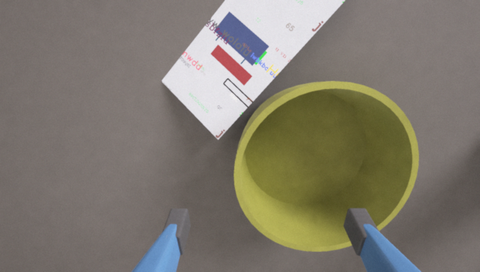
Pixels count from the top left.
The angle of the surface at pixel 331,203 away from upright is 8 deg.
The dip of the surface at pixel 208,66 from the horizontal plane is 22 deg.
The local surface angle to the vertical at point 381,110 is 4 deg.
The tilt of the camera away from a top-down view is 16 deg.
